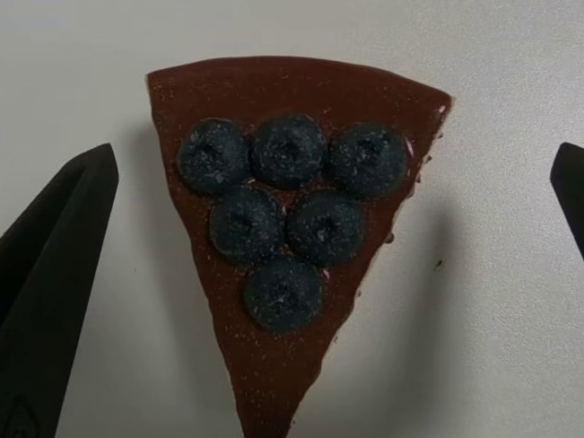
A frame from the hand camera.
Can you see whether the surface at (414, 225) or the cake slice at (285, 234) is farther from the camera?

surface at (414, 225)

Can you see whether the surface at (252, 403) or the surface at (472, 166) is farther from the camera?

surface at (472, 166)

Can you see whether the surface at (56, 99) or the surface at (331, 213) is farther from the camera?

surface at (56, 99)

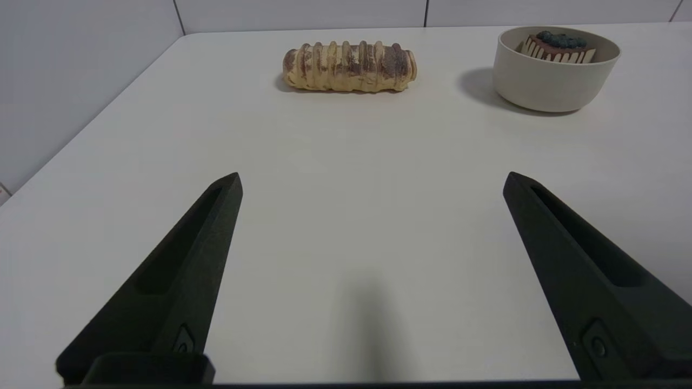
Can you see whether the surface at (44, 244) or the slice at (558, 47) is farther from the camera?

slice at (558, 47)

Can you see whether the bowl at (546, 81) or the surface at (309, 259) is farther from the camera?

bowl at (546, 81)

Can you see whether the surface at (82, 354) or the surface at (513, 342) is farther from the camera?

surface at (513, 342)

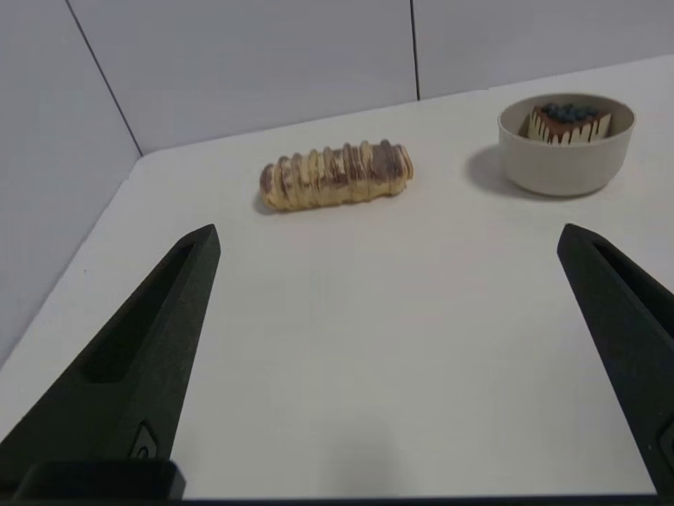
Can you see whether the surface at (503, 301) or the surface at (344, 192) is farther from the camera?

surface at (344, 192)

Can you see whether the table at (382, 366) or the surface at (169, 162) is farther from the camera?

surface at (169, 162)

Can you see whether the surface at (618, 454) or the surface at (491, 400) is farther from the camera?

surface at (491, 400)

